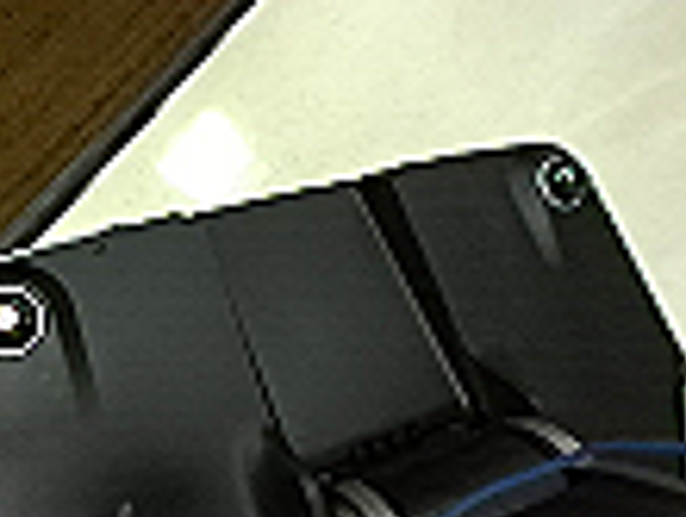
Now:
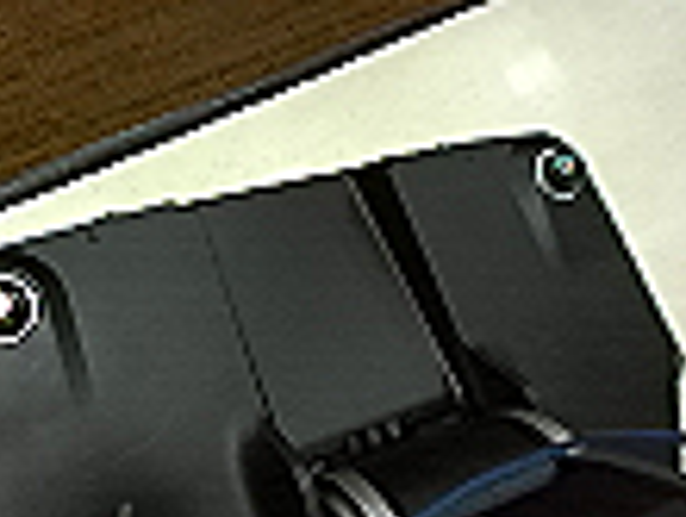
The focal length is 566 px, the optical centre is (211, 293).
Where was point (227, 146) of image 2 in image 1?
[134, 180]
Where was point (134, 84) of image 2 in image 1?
[16, 156]
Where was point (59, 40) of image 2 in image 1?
out of view
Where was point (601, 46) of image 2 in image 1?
out of view
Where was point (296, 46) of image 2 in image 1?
[161, 47]
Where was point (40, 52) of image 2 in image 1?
out of view
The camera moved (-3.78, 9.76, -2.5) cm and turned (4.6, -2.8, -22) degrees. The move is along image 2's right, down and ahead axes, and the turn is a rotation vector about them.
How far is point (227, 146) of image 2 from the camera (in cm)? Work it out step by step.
Match in image 1: (134, 180)
Lens distortion: small
Corrected for the turn = (134, 180) rotated by (-4.6, 2.8, 22) degrees = (201, 211)
Disparity in y = 211 − 146 = 65 px
Pixels from centre = 211 − 293 = -82 px
Depth = (focal length × move down − pixels from centre × move ahead) / disparity = (566 × 9.76 − (-82) × (-2.5)) / 65 = (5524.16 − 205) / 65 = 5319.16 / 65 = 81.8 cm
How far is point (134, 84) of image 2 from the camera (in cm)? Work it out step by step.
Match in image 1: (16, 156)
Lens distortion: small
Corrected for the turn = (16, 156) rotated by (-4.6, 2.8, 22) degrees = (104, 148)
Disparity in y = 148 − 84 = 64 px
Pixels from centre = 148 − 293 = -145 px
Depth = (focal length × move down − pixels from centre × move ahead) / disparity = (566 × 9.76 − (-145) × (-2.5)) / 64 = (5524.16 − 362.5) / 64 = 5161.66 / 64 = 80.7 cm
